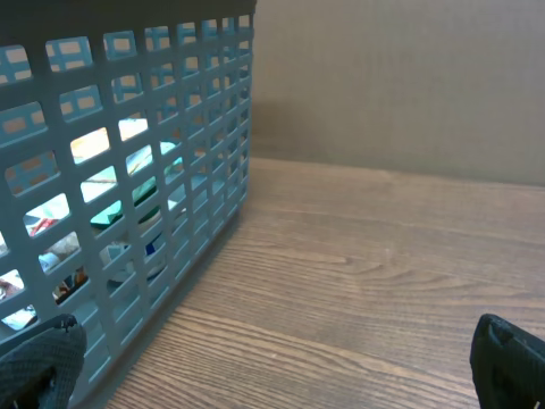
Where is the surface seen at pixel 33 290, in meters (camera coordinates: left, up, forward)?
(0.117, -0.042, 0.179)

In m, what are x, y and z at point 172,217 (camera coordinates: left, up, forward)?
(0.080, -0.010, 0.295)

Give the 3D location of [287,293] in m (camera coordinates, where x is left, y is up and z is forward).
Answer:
(-0.015, -0.085, 0.354)

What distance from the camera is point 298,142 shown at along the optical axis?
2.126ft

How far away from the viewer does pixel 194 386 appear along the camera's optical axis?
10.63 inches

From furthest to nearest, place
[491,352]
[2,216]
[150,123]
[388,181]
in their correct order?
1. [388,181]
2. [150,123]
3. [2,216]
4. [491,352]

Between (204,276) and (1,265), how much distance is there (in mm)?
229

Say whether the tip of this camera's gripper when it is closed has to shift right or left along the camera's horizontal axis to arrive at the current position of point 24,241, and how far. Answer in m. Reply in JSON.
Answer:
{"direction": "left", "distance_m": 0.114}

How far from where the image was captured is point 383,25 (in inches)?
20.35

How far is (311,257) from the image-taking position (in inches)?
15.80

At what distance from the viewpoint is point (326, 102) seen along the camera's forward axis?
0.597m

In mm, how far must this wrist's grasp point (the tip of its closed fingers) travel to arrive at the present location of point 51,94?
145

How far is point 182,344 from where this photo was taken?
0.303 metres

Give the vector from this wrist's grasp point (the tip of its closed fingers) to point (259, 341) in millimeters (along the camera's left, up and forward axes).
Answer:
(10, -79, 209)

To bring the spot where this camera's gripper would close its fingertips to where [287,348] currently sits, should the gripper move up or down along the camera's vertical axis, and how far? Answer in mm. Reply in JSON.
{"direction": "down", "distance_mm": 82}

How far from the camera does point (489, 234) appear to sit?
1.405 feet

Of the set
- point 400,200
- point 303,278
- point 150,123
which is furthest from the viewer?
point 400,200

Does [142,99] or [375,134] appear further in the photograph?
[375,134]

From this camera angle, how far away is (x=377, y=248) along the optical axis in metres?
0.413

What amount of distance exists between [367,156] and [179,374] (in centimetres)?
45.6

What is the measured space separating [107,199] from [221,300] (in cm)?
16.9

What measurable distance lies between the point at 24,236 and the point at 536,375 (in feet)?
0.634

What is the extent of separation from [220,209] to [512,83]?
0.426 meters

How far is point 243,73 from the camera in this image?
0.375 meters

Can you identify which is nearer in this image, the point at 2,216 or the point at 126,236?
the point at 2,216

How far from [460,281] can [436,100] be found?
0.292m

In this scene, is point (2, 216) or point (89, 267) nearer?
point (2, 216)
